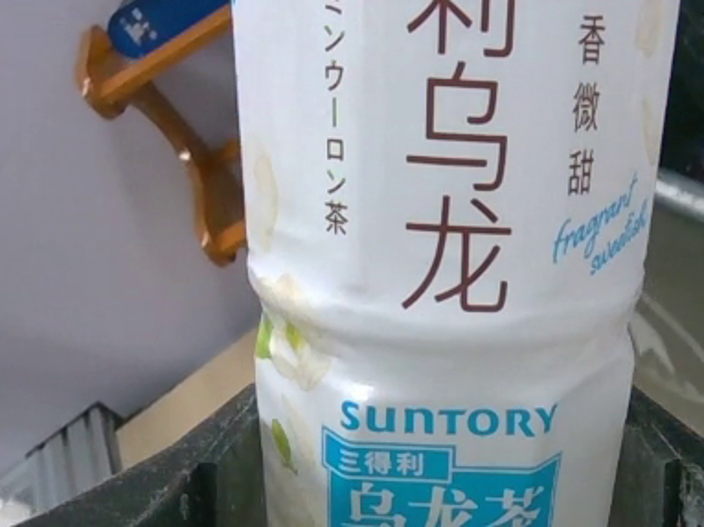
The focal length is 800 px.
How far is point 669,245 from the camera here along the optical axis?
0.254 m

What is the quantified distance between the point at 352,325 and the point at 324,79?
0.028 m

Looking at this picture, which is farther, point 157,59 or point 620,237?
point 157,59

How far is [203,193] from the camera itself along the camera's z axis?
68.1 cm

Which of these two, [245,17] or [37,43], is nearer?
[245,17]

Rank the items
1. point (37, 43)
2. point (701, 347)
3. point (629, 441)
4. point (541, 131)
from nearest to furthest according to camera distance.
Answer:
point (541, 131)
point (629, 441)
point (701, 347)
point (37, 43)

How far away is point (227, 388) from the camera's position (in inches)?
31.24

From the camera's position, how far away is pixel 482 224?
0.091m

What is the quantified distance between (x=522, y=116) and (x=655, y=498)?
5.1 centimetres

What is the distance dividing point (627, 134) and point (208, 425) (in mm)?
71

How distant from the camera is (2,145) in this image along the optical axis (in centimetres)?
68.2

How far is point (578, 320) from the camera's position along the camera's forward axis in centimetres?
9.6

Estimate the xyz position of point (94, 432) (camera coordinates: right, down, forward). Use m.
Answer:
(-0.263, 0.176, 0.848)

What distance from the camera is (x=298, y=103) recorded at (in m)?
0.093

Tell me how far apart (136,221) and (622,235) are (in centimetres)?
69.8

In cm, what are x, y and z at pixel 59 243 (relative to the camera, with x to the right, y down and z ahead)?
(-25.7, -1.7, 74.4)

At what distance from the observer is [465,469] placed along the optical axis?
98 millimetres

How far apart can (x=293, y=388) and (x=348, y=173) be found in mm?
30

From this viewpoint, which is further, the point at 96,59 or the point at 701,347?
the point at 96,59

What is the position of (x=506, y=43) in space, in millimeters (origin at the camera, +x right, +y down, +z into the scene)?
(17, -24, 86)

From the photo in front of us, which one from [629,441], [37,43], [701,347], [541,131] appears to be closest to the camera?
[541,131]

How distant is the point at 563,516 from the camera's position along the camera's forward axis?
10.3cm
